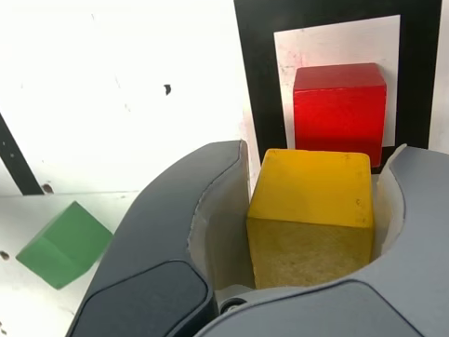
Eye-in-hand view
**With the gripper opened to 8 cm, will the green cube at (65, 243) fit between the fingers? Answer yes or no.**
Yes.

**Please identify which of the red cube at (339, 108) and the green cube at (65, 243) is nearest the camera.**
It looks like the red cube is nearer.

